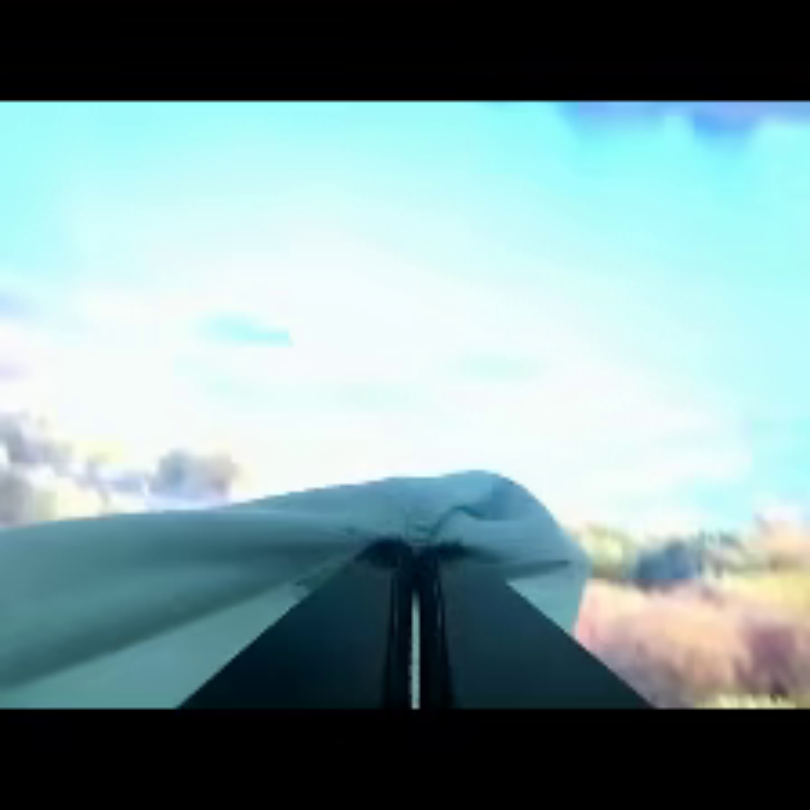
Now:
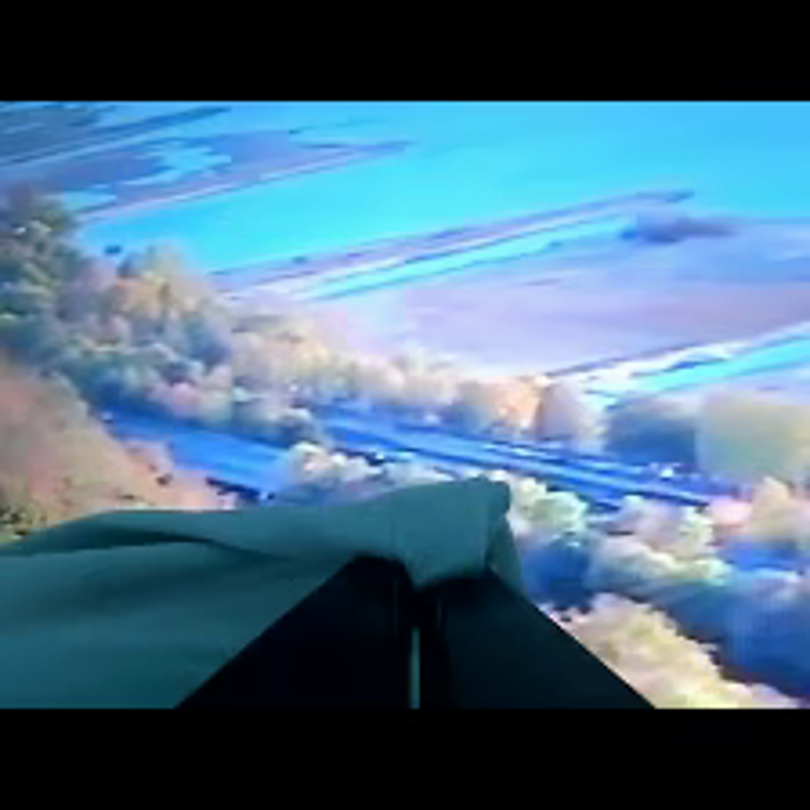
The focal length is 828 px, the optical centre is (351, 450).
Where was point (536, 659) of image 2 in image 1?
on the gripper
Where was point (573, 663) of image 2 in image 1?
on the gripper
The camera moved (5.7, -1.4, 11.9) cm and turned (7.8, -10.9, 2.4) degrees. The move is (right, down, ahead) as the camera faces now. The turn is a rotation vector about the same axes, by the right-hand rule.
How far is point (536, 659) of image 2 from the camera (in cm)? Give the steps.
Match in image 1: it moves with the camera, so can't triangulate
Depth by eye ≈ 11.4 cm
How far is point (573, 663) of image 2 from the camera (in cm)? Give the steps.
Match in image 1: it moves with the camera, so can't triangulate
Depth by eye ≈ 11.5 cm
